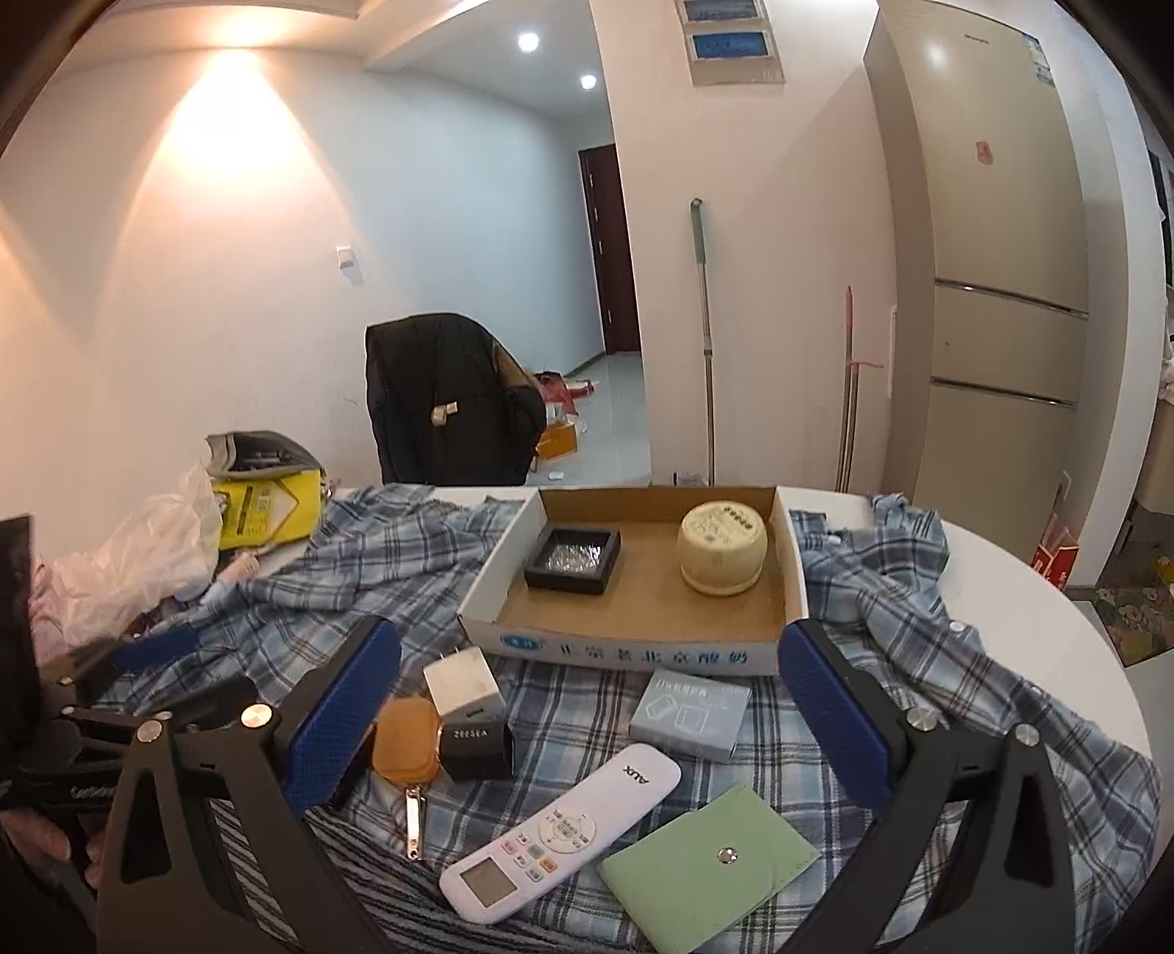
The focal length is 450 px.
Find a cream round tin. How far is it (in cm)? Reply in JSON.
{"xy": [723, 547], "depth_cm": 32.3}
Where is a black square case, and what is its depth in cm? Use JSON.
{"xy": [574, 561], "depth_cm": 39.2}
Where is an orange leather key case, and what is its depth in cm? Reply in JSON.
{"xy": [404, 743], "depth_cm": 23.9}
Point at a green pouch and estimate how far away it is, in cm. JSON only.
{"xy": [709, 867], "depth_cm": 16.0}
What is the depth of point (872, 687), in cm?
7.2
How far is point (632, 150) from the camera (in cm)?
127.9
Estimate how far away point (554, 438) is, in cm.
239.6
